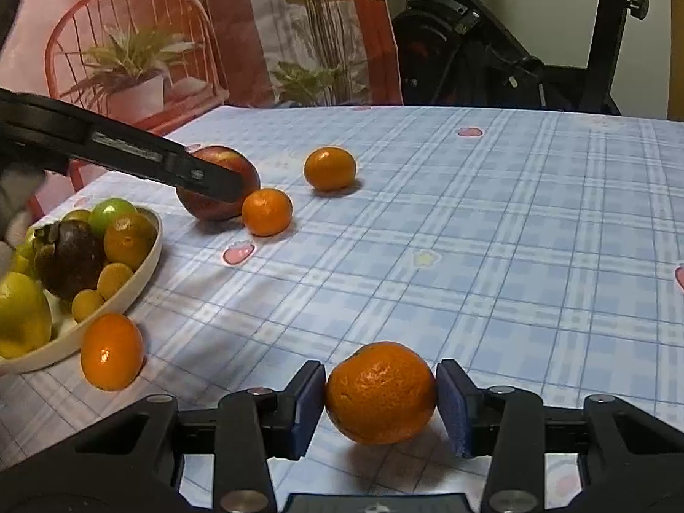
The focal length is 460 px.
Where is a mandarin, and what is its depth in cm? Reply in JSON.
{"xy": [381, 393], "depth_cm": 12.5}
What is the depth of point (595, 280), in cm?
23.2
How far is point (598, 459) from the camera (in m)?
0.06
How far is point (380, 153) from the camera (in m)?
0.42
